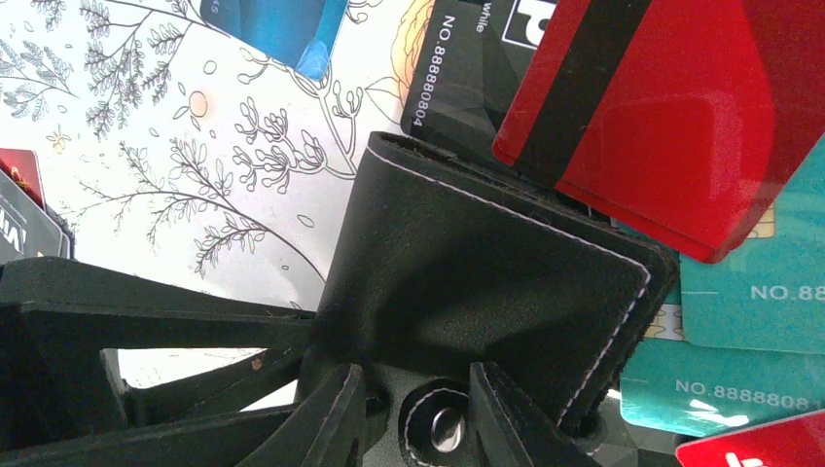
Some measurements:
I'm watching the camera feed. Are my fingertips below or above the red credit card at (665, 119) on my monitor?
below
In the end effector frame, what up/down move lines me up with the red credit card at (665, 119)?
5.7 centimeters up
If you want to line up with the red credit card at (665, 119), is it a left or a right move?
right
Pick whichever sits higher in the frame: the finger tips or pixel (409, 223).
pixel (409, 223)
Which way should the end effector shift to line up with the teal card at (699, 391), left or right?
right
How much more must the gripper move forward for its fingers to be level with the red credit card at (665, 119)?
1.5 centimeters
